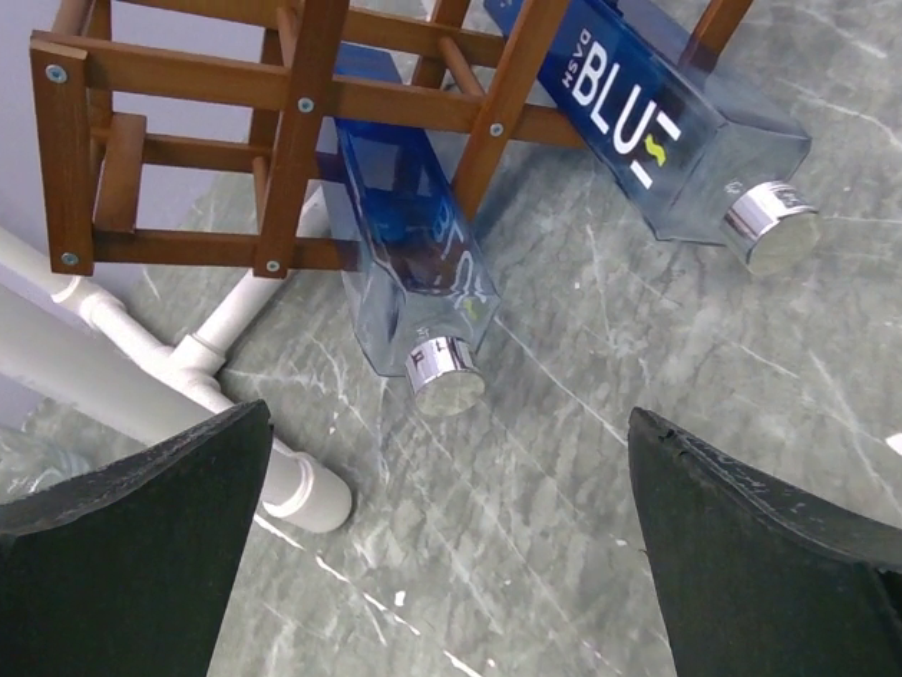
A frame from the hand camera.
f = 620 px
Given that the blue bottle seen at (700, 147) won't move, must the brown lattice rack seen at (88, 171) go left or right to reach it?
right
Is 0.1 m of forward travel enough to carry the fingertips beyond the point where they line up with the blue bottle? Yes or no?
no
